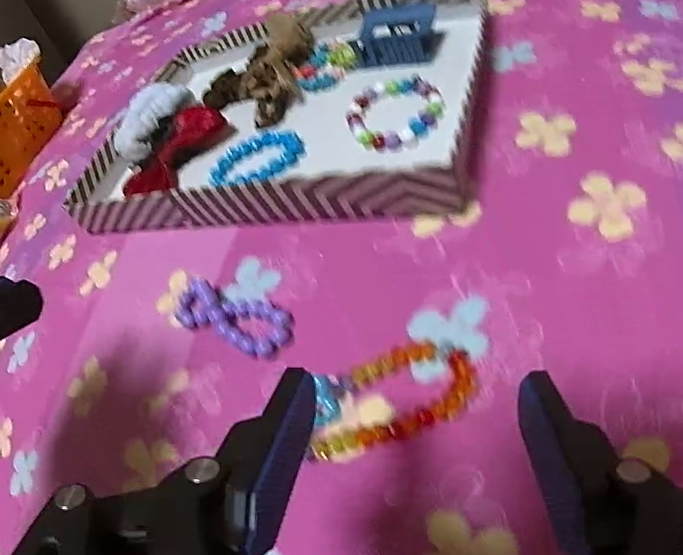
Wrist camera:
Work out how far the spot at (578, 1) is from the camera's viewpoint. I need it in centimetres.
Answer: about 31 cm
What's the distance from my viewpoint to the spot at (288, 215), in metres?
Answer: about 0.26 m
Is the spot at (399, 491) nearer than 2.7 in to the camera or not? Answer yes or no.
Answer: no
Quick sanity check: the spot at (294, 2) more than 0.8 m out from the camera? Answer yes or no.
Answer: no
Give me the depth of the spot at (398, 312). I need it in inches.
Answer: about 8 in
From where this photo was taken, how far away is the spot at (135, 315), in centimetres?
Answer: about 28 cm
